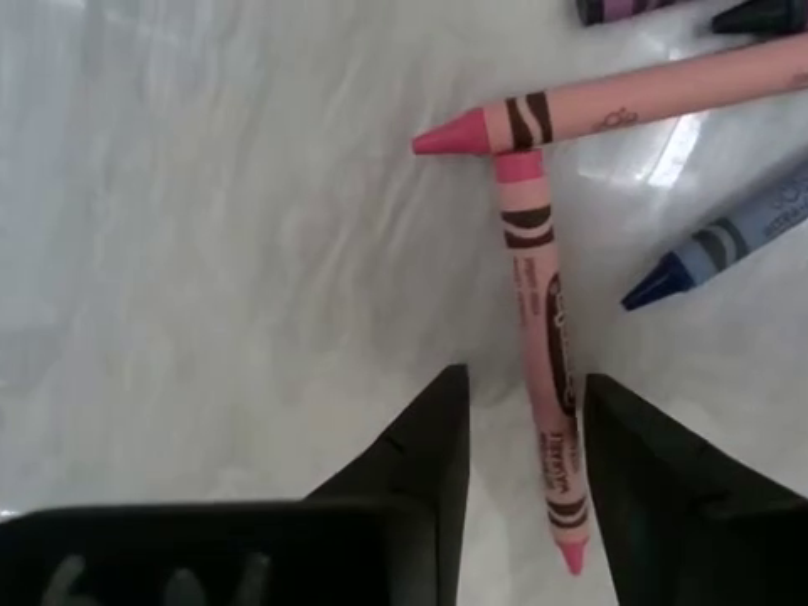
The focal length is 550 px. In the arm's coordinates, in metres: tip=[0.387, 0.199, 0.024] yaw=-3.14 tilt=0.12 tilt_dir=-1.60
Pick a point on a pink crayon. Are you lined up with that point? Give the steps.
Pink crayon: pixel (541, 364)
Going straight down, the gripper lands at: (526, 398)
Offset right in the image ≈ 0.001 m
Offset up in the image ≈ 0.010 m
Image right, in the arm's axes = (cos(yaw), sin(yaw)) = (cos(-3.14), sin(-3.14)) = (-1.000, -0.002)
Image up, in the arm's axes = (-sin(yaw), cos(yaw)) = (0.002, -1.000)
Move = offset right × image right + offset up × image up = 0.001 × (-1.000, -0.002) + 0.010 × (0.002, -1.000) = (-0.001, -0.010) m
New position = tip + move = (0.387, 0.199) + (-0.001, -0.010) = (0.386, 0.189) m
Length of the move = √((-0.001)² + (-0.010)²) = 0.010 m
Lined up (within 0.02 m)? 0.010 < 0.02, so yes
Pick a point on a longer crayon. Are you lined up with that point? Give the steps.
Longer crayon: pixel (670, 93)
Going straight down, the gripper lands at: (526, 398)
Offset right in the image ≈ 0.020 m
Offset up in the image ≈ 0.056 m
Image right, in the arm's axes = (cos(yaw), sin(yaw)) = (cos(-3.14), sin(-3.14)) = (-1.000, -0.002)
Image up, in the arm's axes = (-sin(yaw), cos(yaw)) = (0.002, -1.000)
Move = offset right × image right + offset up × image up = 0.020 × (-1.000, -0.002) + 0.056 × (0.002, -1.000) = (-0.020, -0.056) m
New position = tip + move = (0.387, 0.199) + (-0.020, -0.056) = (0.367, 0.143) m
Length of the move = √((-0.020)² + (-0.056)²) = 0.059 m
Lined up (within 0.02 m)? 0.059 ≥ 0.02, so no
